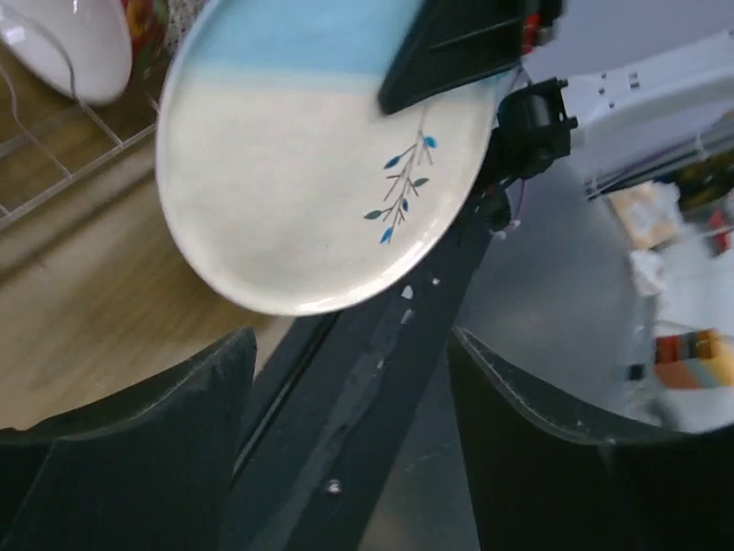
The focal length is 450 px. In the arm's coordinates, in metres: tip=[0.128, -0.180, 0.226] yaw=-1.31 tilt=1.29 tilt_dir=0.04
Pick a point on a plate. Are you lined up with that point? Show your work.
Plate: pixel (304, 200)
Where the gripper would land, going straight down: (173, 390)
Offset right in the image ~ 0.012 m
Offset up in the image ~ 0.084 m
Image right, in the arm's axes = (cos(yaw), sin(yaw)) = (cos(-1.31), sin(-1.31)) = (0.258, -0.966)
Image up, in the arm's axes = (-sin(yaw), cos(yaw)) = (0.966, 0.258)
Move = offset right * image right + offset up * image up = 0.012 * (0.258, -0.966) + 0.084 * (0.966, 0.258) = (0.084, 0.010) m
New position = tip + move = (0.128, -0.180) + (0.084, 0.010) = (0.212, -0.170) m
Distance to move = sqrt(0.084**2 + 0.010**2) = 0.085 m
Lined up (within 0.02 m)? 0.085 >= 0.02, so no
